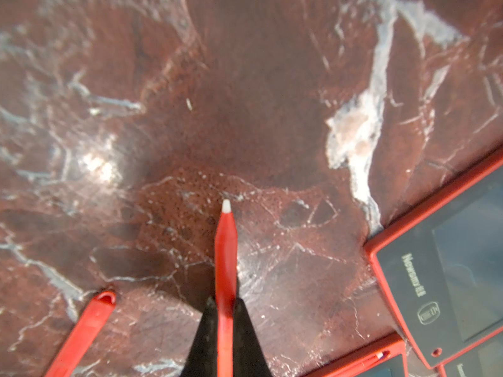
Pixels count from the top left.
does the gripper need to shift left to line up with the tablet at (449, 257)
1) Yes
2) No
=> 2
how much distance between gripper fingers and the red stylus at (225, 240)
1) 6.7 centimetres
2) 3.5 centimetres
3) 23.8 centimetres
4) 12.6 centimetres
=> 2
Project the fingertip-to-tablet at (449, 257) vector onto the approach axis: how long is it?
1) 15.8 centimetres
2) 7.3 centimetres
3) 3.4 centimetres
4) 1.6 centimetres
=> 4
